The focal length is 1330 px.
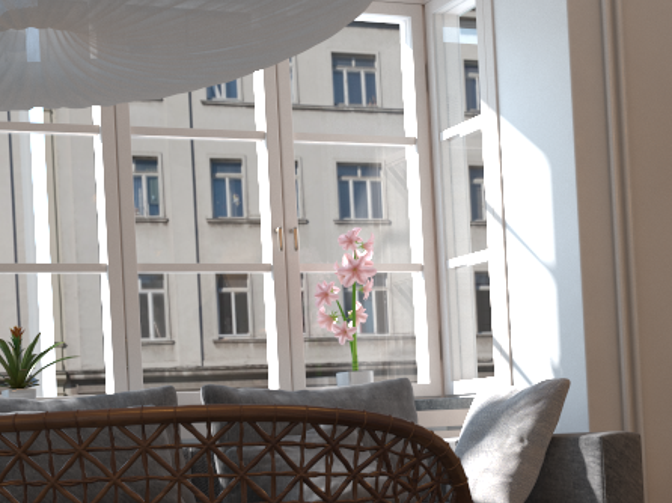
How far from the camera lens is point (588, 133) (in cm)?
495

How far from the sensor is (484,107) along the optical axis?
17.8 ft

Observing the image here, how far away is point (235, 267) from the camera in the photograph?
531 cm

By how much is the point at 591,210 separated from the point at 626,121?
344 millimetres

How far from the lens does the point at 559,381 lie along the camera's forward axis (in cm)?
430

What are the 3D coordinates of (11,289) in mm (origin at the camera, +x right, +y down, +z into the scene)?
(-14055, 1584, 57054)

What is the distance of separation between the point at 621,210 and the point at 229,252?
166 feet

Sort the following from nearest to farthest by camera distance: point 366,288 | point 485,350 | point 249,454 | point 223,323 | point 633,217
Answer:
1. point 249,454
2. point 633,217
3. point 366,288
4. point 485,350
5. point 223,323

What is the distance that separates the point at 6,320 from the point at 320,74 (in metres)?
16.8

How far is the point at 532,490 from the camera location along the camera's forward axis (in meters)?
4.39

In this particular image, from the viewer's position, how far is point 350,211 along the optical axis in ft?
182

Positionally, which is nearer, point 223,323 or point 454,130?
point 454,130

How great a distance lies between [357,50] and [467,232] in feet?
84.1

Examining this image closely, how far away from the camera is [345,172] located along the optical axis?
5566 cm

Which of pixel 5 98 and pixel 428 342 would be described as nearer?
pixel 5 98

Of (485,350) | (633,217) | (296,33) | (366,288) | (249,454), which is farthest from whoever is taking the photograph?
(485,350)

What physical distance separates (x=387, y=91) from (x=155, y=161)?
389 inches

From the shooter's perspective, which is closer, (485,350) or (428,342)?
(428,342)

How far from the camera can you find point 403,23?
35193mm

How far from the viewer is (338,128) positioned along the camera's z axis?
183 ft

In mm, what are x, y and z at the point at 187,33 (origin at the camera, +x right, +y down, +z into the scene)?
(-280, -404, 2549)

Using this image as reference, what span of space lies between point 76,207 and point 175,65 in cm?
5376

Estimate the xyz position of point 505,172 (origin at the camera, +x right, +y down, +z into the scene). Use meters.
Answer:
(0.64, -0.29, 5.29)
